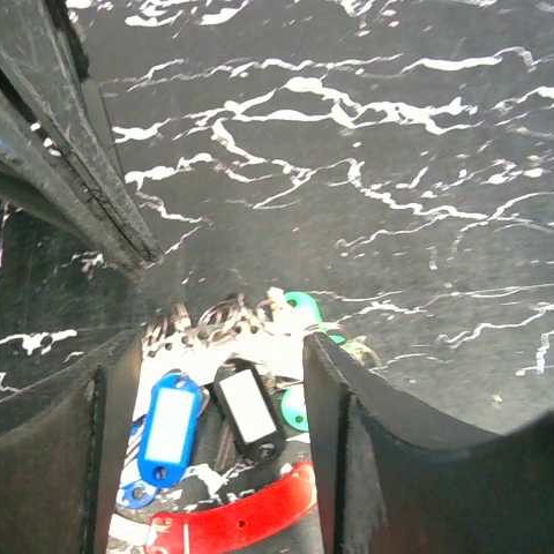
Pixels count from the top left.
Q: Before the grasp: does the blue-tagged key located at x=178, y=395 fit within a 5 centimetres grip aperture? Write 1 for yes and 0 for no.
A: 1
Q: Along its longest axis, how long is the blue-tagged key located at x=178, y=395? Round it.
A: About 5 centimetres
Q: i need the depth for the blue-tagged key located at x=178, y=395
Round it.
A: About 22 centimetres
